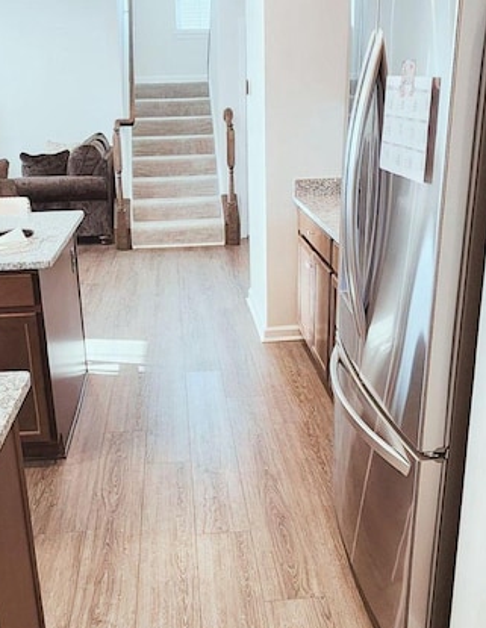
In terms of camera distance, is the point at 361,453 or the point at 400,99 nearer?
the point at 400,99

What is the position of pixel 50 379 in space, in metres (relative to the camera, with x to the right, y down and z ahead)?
(-0.78, 0.26, 2.82)

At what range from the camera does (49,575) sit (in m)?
2.26

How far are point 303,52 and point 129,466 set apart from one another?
230cm

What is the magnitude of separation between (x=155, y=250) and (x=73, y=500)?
3.99m

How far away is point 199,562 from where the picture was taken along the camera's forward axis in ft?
7.60

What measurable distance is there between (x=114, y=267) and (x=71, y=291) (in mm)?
2578

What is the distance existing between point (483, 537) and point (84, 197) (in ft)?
19.7

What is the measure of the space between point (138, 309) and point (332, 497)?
2602mm

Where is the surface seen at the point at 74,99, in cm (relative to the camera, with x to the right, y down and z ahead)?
(-205, -260, 860)

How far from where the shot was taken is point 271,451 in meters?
3.01

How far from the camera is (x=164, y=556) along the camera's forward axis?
92.5 inches

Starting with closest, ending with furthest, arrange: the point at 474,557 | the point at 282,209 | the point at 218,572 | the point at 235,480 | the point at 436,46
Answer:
the point at 474,557 < the point at 436,46 < the point at 218,572 < the point at 235,480 < the point at 282,209

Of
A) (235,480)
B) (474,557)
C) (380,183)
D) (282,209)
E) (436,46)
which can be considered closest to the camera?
(474,557)

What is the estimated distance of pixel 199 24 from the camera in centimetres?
1011

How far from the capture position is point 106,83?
8556mm

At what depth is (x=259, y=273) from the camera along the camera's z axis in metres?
4.39

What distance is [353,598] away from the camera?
84.9 inches

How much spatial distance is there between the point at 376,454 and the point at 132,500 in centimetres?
115

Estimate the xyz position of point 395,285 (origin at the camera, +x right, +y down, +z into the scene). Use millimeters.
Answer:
(364, -67, 1716)

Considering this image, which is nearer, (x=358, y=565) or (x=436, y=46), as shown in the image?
(x=436, y=46)

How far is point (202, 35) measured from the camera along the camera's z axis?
9993 millimetres
